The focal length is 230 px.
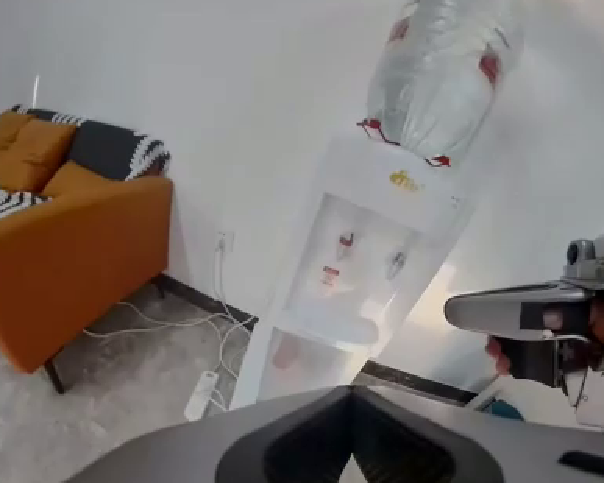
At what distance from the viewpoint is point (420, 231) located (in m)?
0.40

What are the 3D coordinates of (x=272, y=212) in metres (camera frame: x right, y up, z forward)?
(-0.096, 0.093, 0.779)

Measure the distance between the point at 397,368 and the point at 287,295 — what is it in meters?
0.74

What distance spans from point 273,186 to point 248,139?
0.16m

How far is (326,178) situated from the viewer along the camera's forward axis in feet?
1.32

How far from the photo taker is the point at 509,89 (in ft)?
1.57

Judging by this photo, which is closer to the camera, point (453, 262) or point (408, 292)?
point (408, 292)

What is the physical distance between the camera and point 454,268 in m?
0.69

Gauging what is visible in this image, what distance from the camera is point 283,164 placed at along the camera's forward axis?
716mm

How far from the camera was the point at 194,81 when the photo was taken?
71.0 cm

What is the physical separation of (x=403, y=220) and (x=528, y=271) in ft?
2.24

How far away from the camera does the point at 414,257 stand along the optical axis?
0.45 m

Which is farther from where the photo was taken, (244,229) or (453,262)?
(244,229)

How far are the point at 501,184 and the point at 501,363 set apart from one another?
0.67m

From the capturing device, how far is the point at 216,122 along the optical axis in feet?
2.40

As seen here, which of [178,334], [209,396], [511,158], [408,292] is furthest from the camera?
[178,334]

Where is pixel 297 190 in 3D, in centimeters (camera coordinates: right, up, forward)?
(-1.6, 15.5, 73.3)

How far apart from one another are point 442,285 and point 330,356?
47.0 centimetres

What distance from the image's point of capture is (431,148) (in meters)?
0.43

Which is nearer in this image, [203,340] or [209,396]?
[209,396]

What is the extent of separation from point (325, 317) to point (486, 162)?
64.6cm

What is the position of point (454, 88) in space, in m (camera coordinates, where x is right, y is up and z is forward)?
(0.257, 0.289, 0.339)

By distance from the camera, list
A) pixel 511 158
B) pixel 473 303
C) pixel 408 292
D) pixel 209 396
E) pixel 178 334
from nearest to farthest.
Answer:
pixel 473 303 < pixel 408 292 < pixel 511 158 < pixel 209 396 < pixel 178 334
